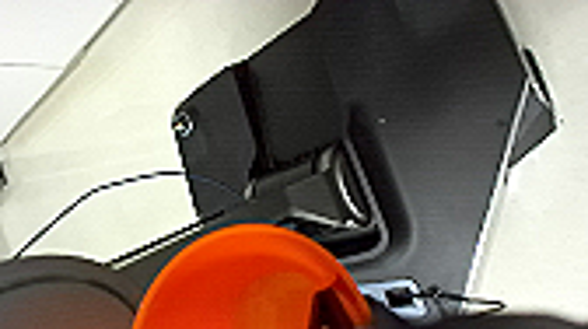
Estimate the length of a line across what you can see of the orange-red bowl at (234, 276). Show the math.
Physical span ~ 9.1 cm
Opposite edges: (159, 276), (348, 276)
Apparent span = 348 - 159 = 189 px
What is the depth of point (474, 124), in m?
0.402
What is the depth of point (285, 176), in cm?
48.8
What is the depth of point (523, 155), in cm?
44.6
